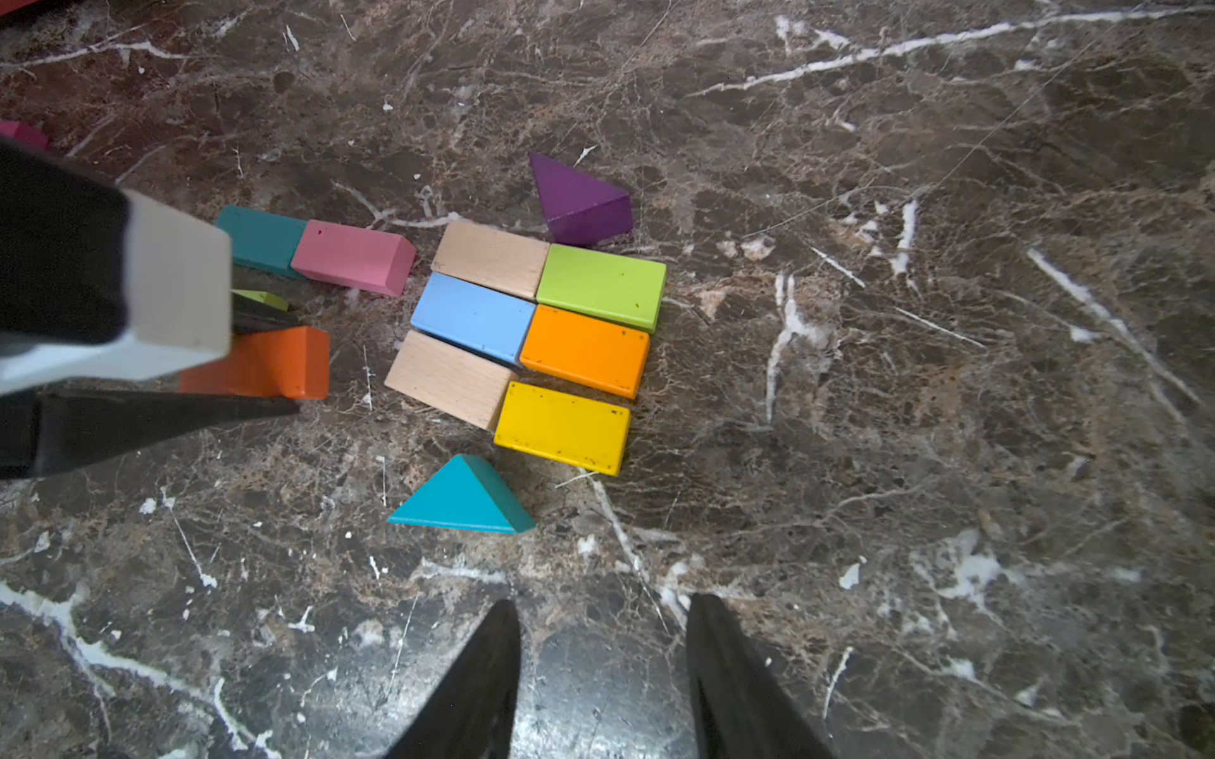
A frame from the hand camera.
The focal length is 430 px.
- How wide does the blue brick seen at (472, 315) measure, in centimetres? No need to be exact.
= 3
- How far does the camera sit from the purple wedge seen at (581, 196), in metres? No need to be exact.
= 0.21
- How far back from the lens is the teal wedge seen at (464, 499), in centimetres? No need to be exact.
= 18
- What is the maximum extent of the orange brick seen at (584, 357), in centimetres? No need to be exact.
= 6
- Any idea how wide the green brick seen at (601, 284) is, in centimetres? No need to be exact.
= 3
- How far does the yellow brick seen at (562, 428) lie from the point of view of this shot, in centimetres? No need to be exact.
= 20
